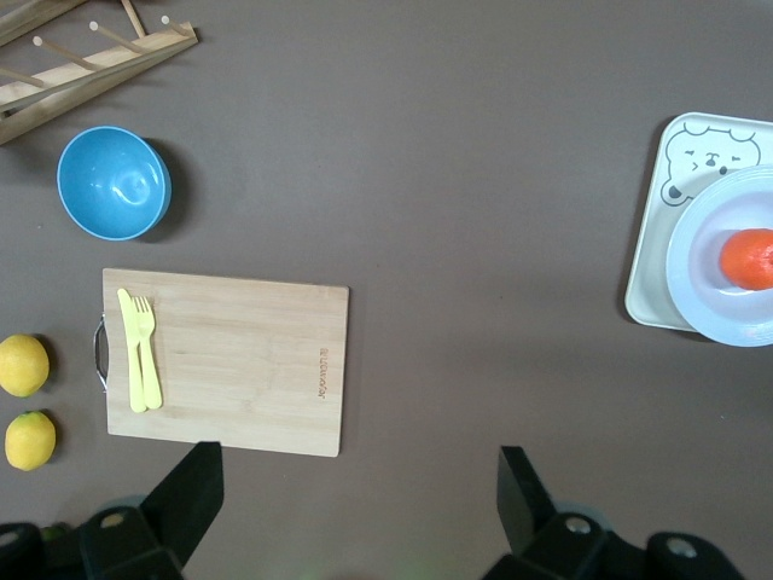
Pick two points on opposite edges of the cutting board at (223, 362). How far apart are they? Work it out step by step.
Actual size ≈ 32.6 cm
Edge pixels: (108, 353), (343, 372)
Size in pixels = √((343 − 108)² + (372 − 353)²) = 236 px
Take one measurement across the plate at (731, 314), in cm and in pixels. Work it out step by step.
Actual size ≈ 20.2 cm
Edge pixels: (719, 180), (719, 341)
Size in pixels = 341 − 180 = 161 px
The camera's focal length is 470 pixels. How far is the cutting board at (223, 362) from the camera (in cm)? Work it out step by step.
Depth = focal length × actual size / size in pixels = 470 × 32.6 / 236 = 64.9 cm
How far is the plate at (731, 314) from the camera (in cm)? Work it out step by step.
Depth = focal length × actual size / size in pixels = 470 × 20.2 / 161 = 59.0 cm
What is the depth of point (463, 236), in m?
0.605
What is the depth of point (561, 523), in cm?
10.6
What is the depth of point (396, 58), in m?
0.573
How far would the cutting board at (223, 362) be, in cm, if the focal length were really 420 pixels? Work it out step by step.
Depth = focal length × actual size / size in pixels = 420 × 32.6 / 236 = 58.0 cm
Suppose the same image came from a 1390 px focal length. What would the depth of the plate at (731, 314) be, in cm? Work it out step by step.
Depth = focal length × actual size / size in pixels = 1390 × 20.2 / 161 = 174.4 cm
